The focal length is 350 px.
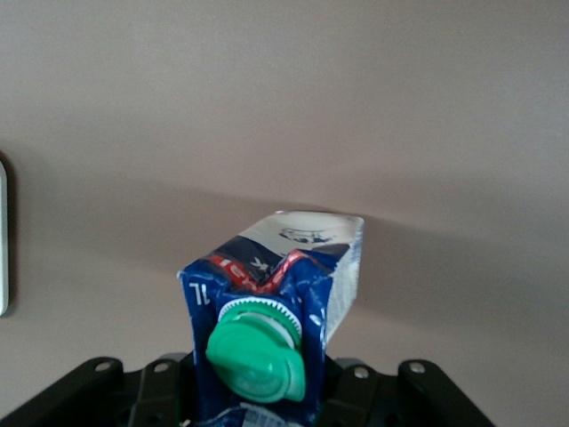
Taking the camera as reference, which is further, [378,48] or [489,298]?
[489,298]

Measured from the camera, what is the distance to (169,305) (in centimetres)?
38.6

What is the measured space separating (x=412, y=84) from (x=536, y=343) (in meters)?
0.277

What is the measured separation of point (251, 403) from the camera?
0.107 m

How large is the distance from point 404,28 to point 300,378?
278 mm

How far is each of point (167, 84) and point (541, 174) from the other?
1.107 feet

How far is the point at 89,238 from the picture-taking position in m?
0.376

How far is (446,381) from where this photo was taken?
0.099 metres

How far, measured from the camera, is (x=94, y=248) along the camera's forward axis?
37.9cm

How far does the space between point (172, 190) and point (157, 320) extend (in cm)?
15.8

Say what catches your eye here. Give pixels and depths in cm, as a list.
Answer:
- milk (276, 308): 10.0 cm

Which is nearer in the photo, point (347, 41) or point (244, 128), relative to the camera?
point (347, 41)

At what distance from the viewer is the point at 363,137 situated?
301 millimetres

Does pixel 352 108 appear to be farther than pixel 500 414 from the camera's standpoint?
No

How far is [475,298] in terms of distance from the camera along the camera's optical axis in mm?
329

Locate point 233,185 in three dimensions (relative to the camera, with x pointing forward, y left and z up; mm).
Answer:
(333, 51, 28)

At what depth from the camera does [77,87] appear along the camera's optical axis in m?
0.328

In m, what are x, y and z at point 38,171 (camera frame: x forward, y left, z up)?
(0.361, 0.263, 0.046)
